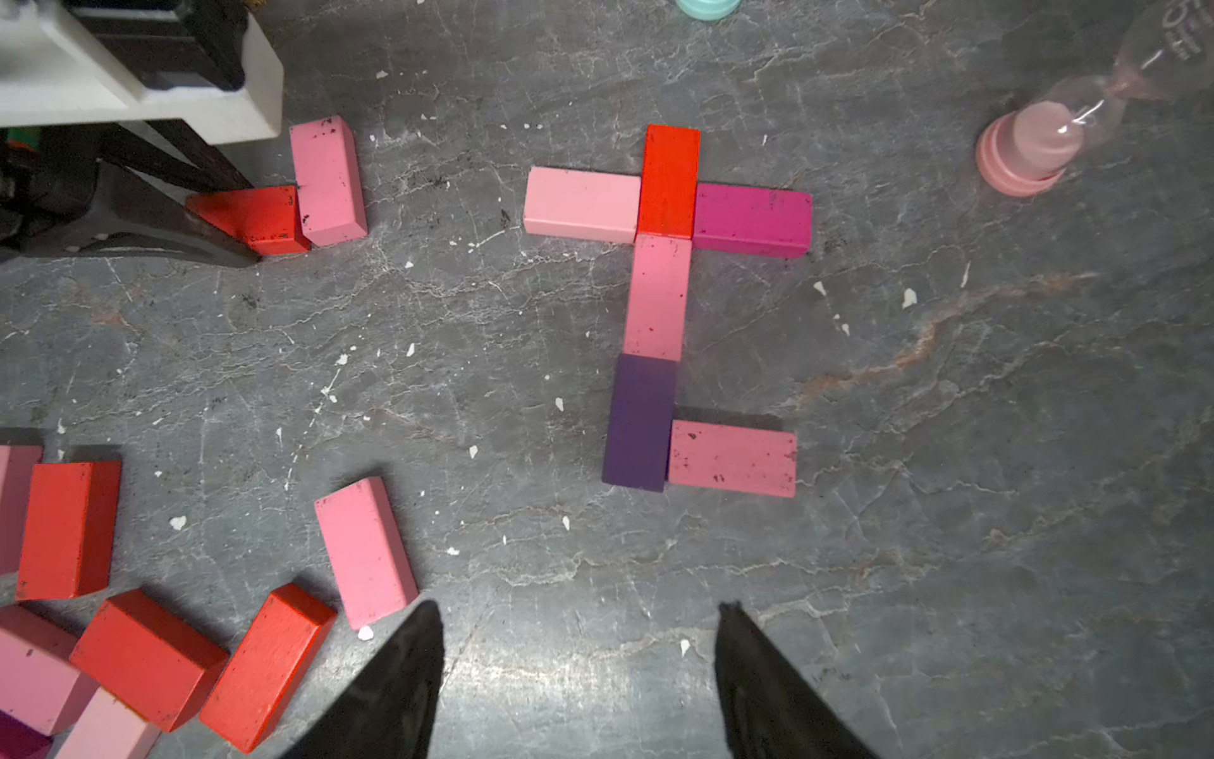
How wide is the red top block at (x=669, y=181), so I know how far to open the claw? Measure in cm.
3 cm

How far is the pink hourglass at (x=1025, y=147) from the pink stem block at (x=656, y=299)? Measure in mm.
206 mm

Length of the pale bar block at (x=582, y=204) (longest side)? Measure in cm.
6 cm

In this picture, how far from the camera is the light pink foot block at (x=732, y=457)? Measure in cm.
20 cm

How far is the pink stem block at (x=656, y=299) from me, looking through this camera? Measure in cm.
22 cm

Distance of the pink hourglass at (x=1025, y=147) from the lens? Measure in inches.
9 in

